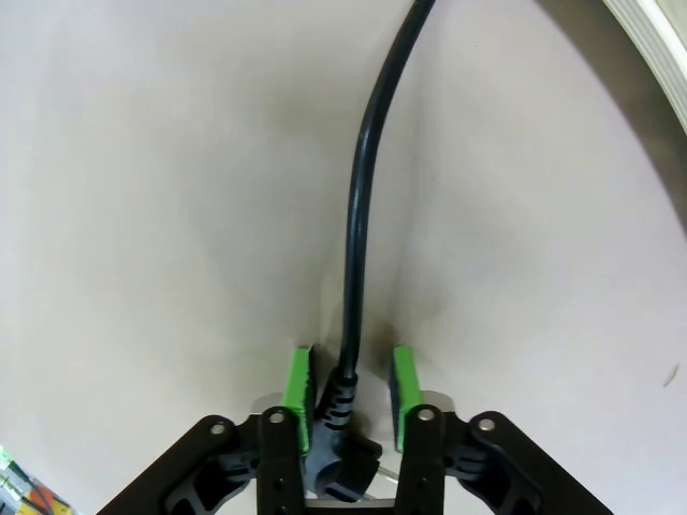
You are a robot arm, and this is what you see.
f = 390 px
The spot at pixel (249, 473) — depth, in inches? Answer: around 3.8 in
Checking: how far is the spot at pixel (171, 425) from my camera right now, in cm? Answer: around 16.5 cm
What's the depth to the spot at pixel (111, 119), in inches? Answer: around 4.8 in
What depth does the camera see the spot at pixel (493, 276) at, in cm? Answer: around 14.5 cm
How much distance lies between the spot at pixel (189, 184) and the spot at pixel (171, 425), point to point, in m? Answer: around 0.116 m
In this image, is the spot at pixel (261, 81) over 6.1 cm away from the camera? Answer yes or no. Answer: yes
